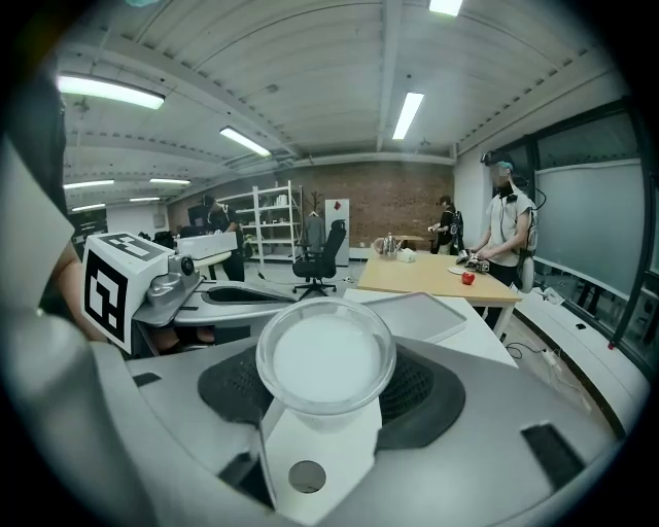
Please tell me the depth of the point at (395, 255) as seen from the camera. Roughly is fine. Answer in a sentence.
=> The distance from the camera to the point at (395, 255) is 1.3 m.
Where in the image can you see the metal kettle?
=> (389, 246)
